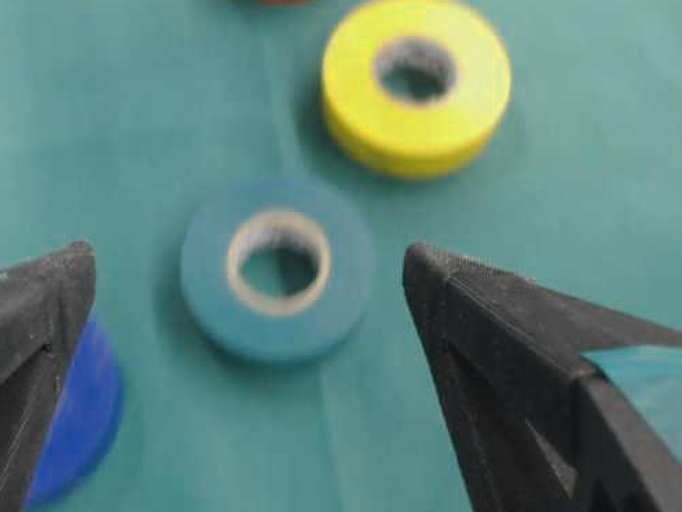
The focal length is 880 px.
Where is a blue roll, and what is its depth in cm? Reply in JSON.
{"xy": [282, 212], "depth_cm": 32.4}
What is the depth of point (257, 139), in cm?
35.8
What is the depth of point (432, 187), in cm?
34.7
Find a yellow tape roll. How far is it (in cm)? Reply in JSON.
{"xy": [432, 35], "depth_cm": 35.6}
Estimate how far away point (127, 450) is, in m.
0.30
